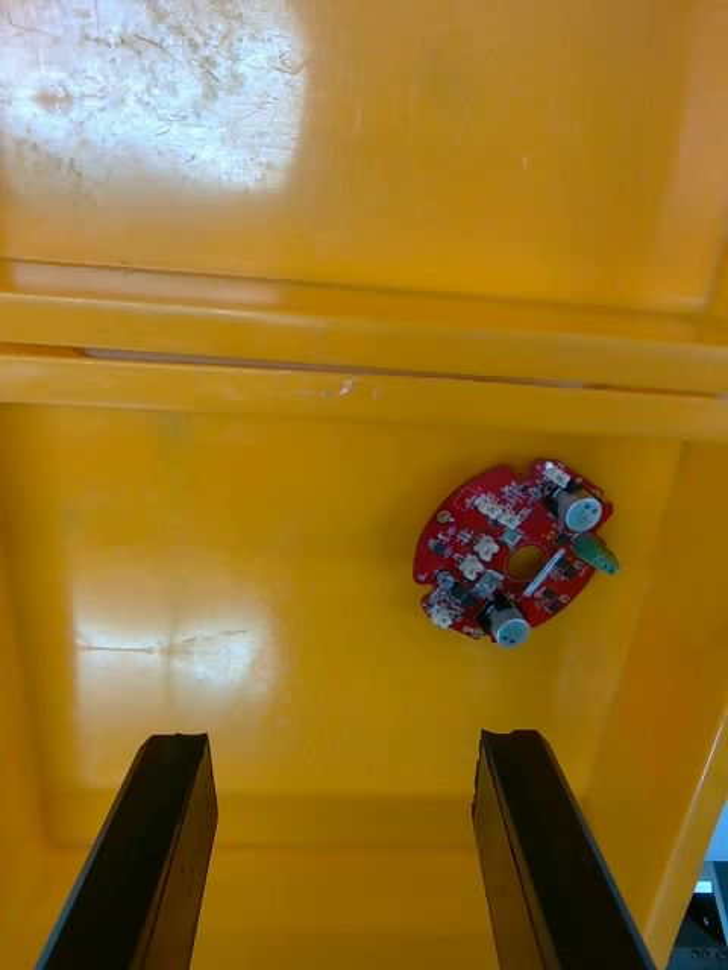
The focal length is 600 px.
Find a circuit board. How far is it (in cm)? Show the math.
Position in the image: (478, 547)
Opposite edges: (455, 630), (565, 466)
Size in the image = √((565 − 455)² + (630 − 466)²) = 197 px
Physical size ≈ 9.1 cm
Distance from the camera = focal length × physical size ÷ size in the image = 600 × 9.1 ÷ 197 = 27.7 cm
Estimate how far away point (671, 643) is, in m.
0.271
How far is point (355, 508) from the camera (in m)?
0.266
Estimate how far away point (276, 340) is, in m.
0.177
